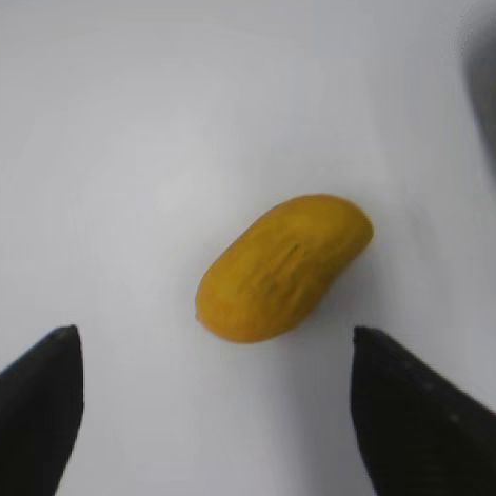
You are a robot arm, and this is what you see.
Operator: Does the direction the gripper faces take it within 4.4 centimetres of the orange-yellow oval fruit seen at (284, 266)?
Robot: no
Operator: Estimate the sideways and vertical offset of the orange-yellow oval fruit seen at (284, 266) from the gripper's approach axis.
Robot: right 4.0 centimetres and down 4.6 centimetres
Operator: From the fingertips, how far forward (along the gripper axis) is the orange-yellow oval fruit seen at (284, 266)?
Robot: 15.6 centimetres
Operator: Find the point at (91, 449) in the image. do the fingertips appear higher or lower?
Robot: higher
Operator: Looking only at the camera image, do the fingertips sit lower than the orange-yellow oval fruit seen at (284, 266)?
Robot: yes
